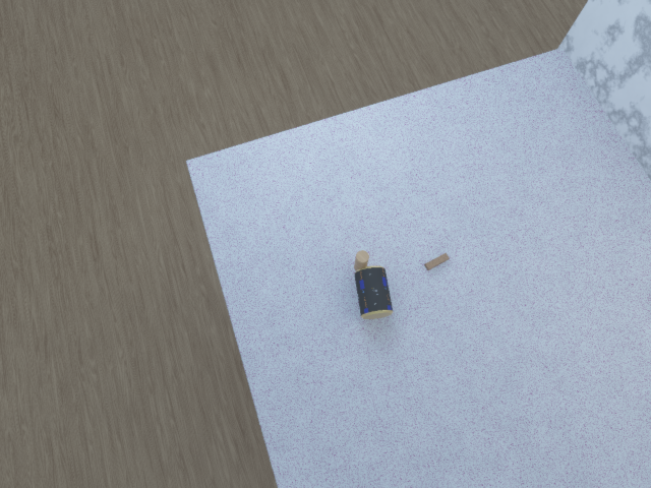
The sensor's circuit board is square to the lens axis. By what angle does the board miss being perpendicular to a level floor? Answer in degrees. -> 70
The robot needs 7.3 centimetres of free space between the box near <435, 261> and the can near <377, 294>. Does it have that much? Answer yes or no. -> Yes.
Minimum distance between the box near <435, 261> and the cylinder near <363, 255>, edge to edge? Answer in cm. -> 14.1
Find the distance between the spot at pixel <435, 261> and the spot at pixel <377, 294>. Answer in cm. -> 18.8
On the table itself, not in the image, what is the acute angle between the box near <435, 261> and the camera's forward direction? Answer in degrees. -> 63
